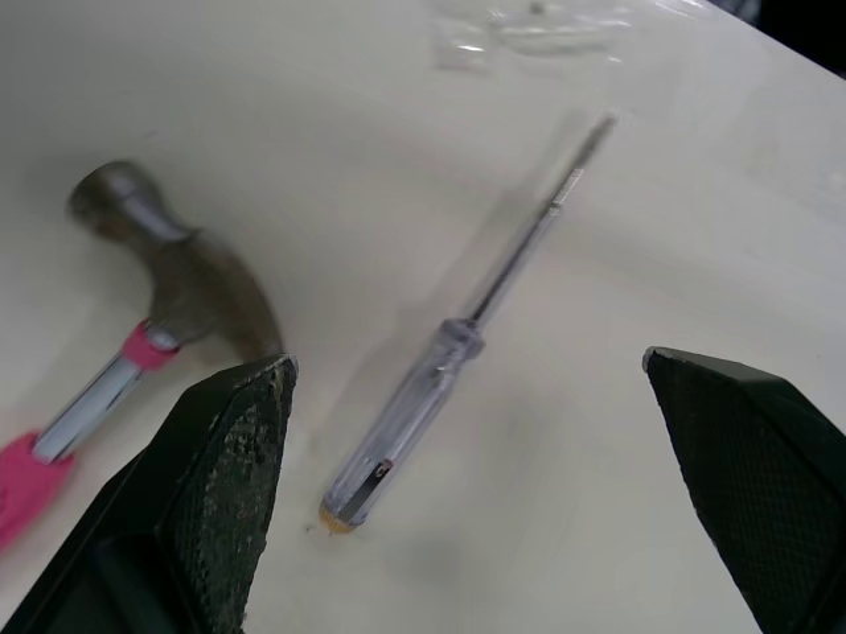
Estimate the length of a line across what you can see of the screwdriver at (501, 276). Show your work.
Physical span ≈ 12.8 cm
Opposite edges: (329, 528), (612, 116)
Apparent span = √((612 − 329)² + (528 − 116)²) = 500 px
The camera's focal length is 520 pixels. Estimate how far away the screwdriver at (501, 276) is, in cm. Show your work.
Depth = focal length × physical span ÷ apparent span = 520 × 12.8 ÷ 500 = 13.3 cm
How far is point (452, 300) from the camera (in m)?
0.13
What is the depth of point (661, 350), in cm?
10.5
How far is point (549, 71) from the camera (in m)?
0.13
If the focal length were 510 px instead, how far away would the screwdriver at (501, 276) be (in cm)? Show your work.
Depth = focal length × physical span ÷ apparent span = 510 × 12.8 ÷ 500 = 13.1 cm
